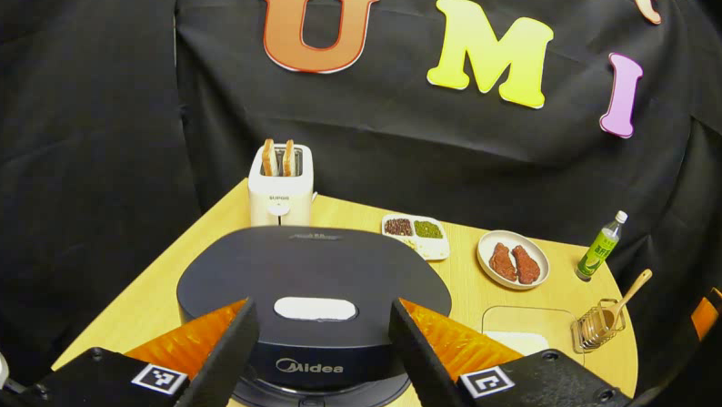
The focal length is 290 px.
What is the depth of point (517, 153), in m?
0.665
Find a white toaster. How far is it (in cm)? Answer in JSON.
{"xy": [281, 185], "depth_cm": 48.1}
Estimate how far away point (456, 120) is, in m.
0.675
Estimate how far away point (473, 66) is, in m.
0.606
